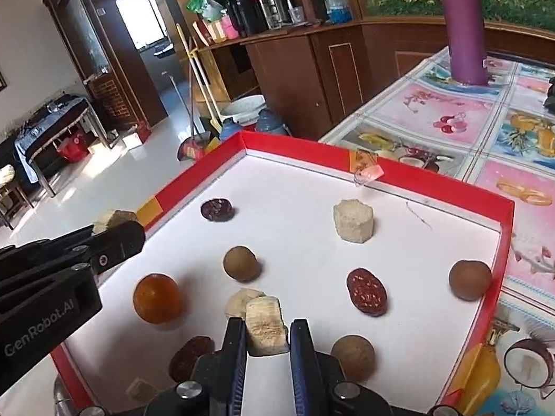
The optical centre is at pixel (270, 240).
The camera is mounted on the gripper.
Could you estimate the x, y, z coordinates of the purple flask relative to the camera? I'd like them in inches, and the axes are x right, y down, z forward. -> (10.6, -12.5, 12.0)
Suppose the camera sits at the origin with axes x right, y down, z forward. Where, in inches, is the brown ball? -> (-0.6, 0.5, 7.9)
Express the location of the similar pale chunk relative to the camera as a 3D vector in inches, with the axes being x right, y down, z forward. -> (0.0, 1.2, 4.4)
I need the 3D location of the dark red date in the camera's coordinate frame (x right, y down, z forward). What is it in inches? -> (-1.5, -1.1, 10.0)
